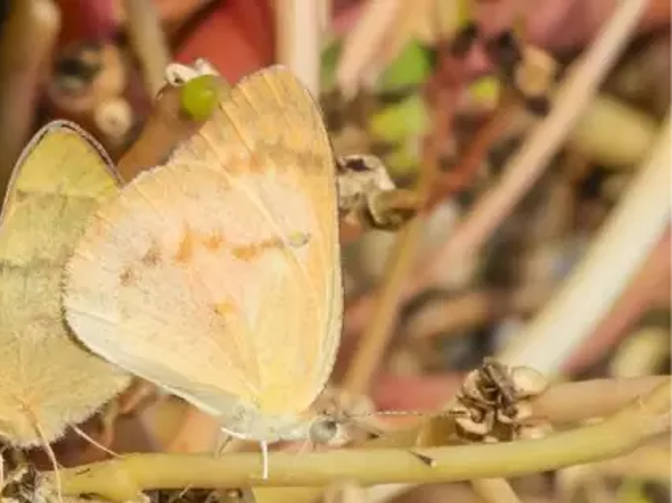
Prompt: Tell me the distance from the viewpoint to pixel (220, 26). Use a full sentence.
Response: Pixel (220, 26) lies at roughly 14.8 centimetres from the camera.

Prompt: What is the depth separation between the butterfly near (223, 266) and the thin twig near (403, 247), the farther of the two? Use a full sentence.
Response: The difference in camera distance, the thin twig near (403, 247) minus the butterfly near (223, 266), is 2.2 centimetres.

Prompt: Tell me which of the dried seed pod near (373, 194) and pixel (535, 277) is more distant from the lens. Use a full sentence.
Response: Seen from the camera, of the dried seed pod near (373, 194) and pixel (535, 277) the further one is pixel (535, 277).

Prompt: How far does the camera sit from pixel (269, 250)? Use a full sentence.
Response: In this image, the depth of pixel (269, 250) is roughly 11.6 centimetres.

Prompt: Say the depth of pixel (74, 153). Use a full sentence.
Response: In camera coordinates, pixel (74, 153) has a depth of 11.1 centimetres.

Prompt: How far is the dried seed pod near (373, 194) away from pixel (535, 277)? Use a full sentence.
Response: Measured in 3D, the distance from the dried seed pod near (373, 194) to pixel (535, 277) is 5.2 centimetres.

